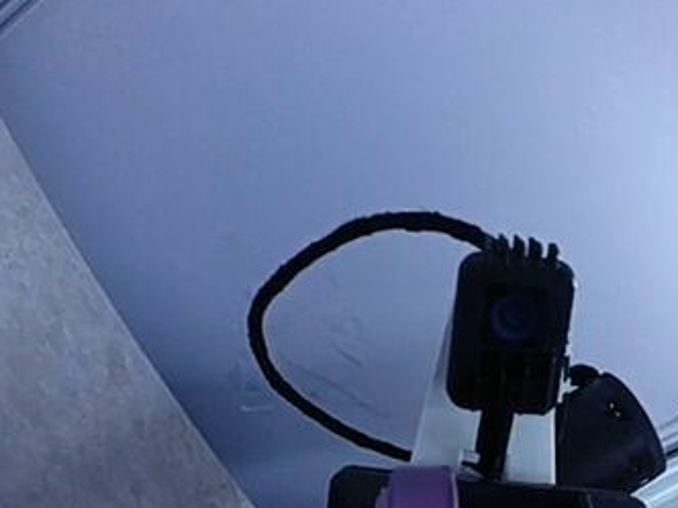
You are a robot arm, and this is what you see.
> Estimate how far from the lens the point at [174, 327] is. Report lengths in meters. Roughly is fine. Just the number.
0.76
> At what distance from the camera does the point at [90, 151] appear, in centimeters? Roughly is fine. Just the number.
76
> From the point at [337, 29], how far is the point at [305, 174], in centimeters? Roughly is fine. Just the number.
16
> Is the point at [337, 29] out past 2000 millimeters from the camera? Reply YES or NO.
NO.
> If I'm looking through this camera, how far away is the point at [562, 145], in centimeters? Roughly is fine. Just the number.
71
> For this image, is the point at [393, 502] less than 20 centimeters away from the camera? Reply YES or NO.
YES.
